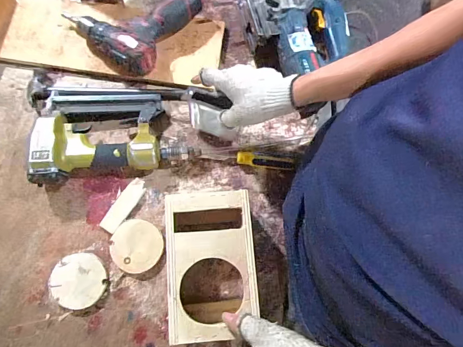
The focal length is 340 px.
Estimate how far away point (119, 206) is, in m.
0.55
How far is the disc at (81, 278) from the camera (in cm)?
51.3
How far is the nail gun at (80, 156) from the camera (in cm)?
55.5
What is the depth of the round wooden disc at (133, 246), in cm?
53.2
